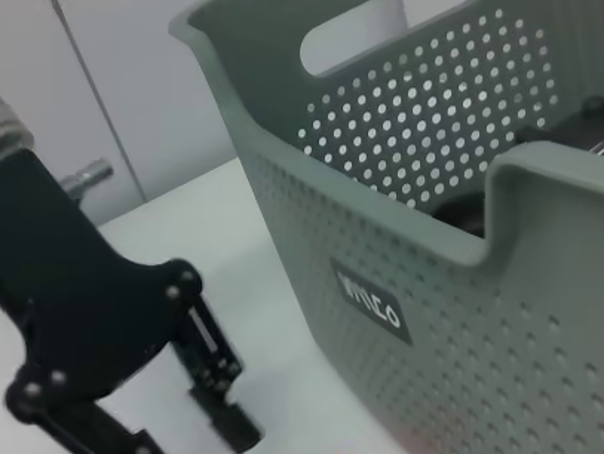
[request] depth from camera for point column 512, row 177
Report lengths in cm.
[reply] Around 20.1 centimeters.
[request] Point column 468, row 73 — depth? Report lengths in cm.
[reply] Around 52.1 centimeters.
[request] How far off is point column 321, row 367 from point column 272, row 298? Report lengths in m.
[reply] Around 0.088 meters.
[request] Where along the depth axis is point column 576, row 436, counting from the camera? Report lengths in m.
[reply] Around 0.249 meters.
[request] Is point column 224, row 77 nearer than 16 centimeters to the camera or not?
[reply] No.
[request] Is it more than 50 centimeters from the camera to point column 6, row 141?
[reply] No.
